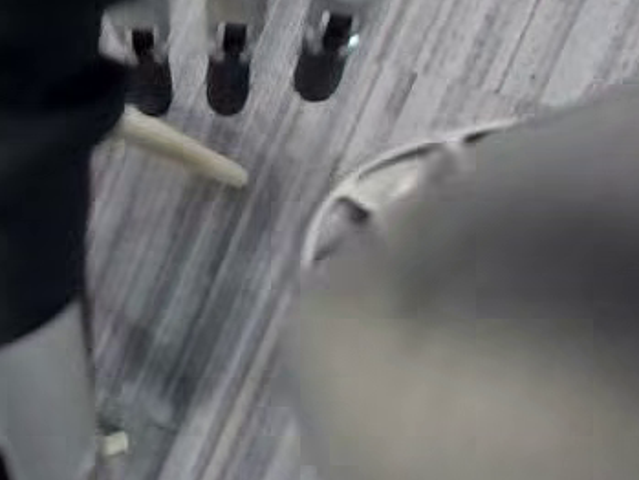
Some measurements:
Prompt: What's the distance from my viewpoint to the point at x=568, y=13?
Response: Approx. 53.9 cm.

Prompt: What's the distance from my viewpoint to the point at x=511, y=284?
Response: Approx. 10.8 cm.

Prompt: What's the distance from my viewpoint to the point at x=568, y=231?
Response: Approx. 9.4 cm.

Prompt: What's the distance from my viewpoint to the point at x=108, y=369?
Response: Approx. 60.9 cm.

